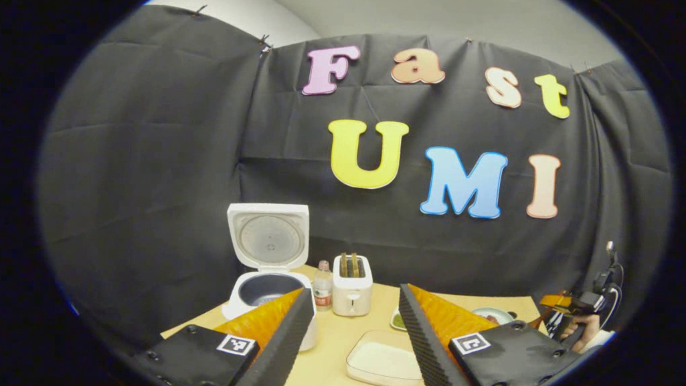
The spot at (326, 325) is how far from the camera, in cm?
Its depth is about 60.0 centimetres.
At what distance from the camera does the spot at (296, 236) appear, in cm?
Looks like 67.0 centimetres.
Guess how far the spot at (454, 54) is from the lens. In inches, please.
I'd say 27.8 inches.
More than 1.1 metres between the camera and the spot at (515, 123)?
no
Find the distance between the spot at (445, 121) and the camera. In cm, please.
Close to 78.8 centimetres.
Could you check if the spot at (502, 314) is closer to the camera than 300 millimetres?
no
